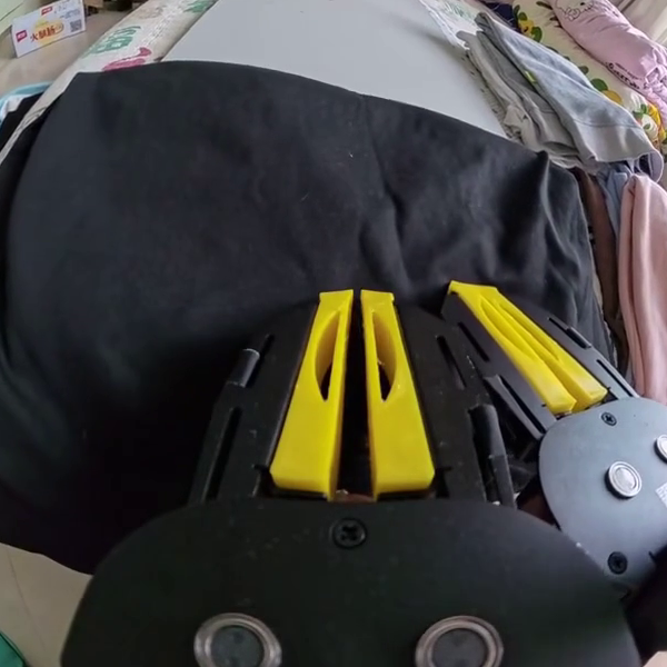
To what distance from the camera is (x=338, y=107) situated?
0.737 feet

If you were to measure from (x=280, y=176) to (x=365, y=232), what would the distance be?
6.9cm

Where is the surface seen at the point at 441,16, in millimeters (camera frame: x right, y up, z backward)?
(303, 908, -558)

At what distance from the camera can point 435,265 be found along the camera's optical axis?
0.214m

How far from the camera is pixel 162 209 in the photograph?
0.161 metres

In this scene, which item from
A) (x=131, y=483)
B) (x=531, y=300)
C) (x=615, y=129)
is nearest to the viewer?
(x=131, y=483)

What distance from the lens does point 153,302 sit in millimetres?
149

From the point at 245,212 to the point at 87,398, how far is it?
0.136m

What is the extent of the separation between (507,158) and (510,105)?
21.8 centimetres

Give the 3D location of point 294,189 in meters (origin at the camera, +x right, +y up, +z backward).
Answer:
(-0.027, 0.093, -0.189)

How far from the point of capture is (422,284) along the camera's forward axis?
0.208 meters

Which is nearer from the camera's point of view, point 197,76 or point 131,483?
point 131,483

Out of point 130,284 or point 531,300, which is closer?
point 130,284

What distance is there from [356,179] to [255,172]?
7.4 cm

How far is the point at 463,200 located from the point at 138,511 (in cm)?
31.0

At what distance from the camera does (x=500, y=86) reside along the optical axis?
37.3cm

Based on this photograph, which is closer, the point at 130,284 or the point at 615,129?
the point at 130,284

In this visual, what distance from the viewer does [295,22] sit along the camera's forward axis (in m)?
0.301

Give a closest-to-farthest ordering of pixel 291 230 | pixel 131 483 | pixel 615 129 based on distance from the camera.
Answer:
1. pixel 131 483
2. pixel 291 230
3. pixel 615 129

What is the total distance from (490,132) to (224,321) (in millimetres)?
340

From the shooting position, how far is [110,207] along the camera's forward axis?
0.503 ft

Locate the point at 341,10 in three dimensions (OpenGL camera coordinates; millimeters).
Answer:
(2, 566, -360)

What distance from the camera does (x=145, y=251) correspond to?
15.3 cm
